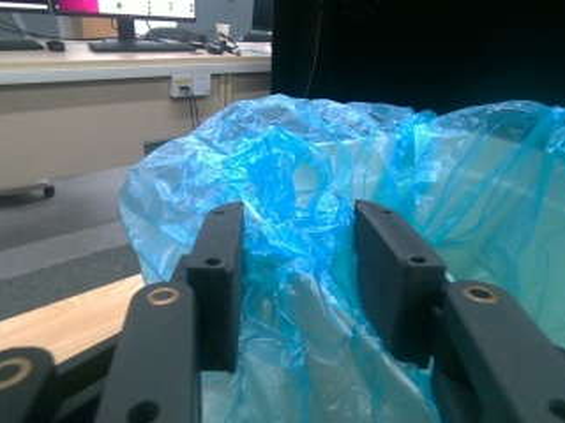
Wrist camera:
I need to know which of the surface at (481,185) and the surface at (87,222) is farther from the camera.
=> surface at (87,222)
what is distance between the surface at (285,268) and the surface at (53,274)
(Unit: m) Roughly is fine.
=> 1.5
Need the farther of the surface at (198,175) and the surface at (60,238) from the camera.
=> surface at (60,238)
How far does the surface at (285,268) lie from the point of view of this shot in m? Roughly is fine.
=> 0.1
